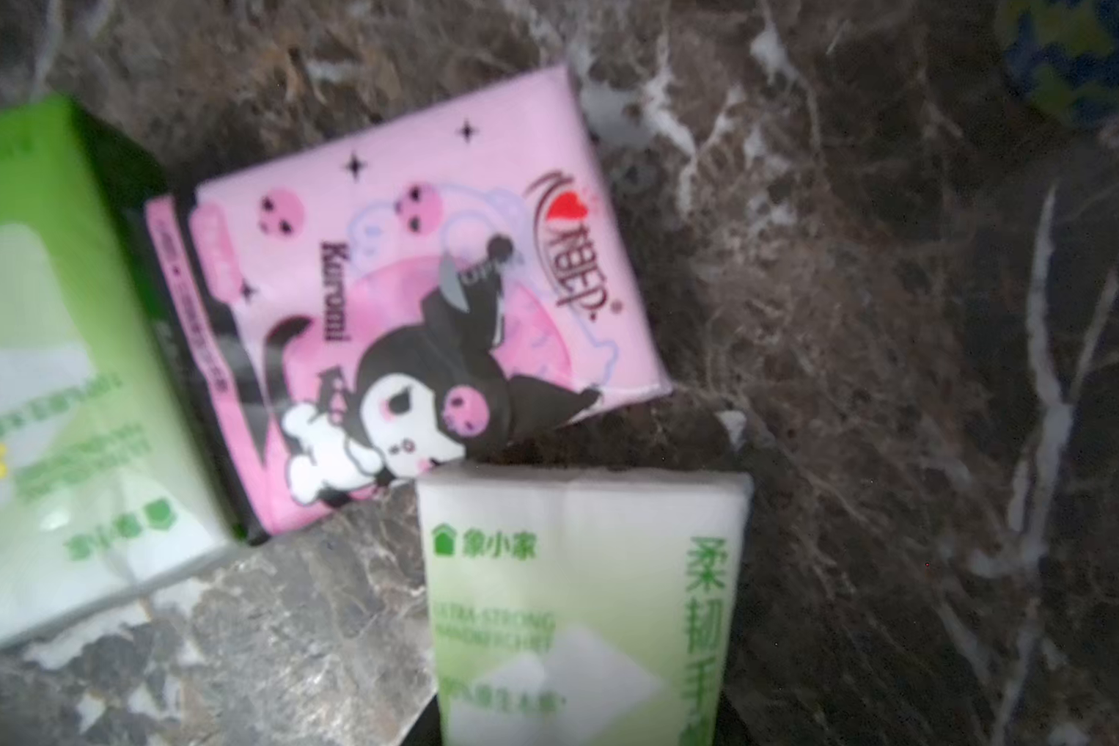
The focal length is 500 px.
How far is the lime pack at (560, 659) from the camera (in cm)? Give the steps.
Actual size ≈ 4.4 cm
Edge pixels: (433, 659), (725, 659)
Size in the image = 725 − 433 = 292 px
Distance = focal length × actual size ÷ size in the image = 500 × 4.4 ÷ 292 = 7.5 cm
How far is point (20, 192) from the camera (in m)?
0.074
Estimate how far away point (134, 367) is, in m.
0.075
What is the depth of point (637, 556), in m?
0.074
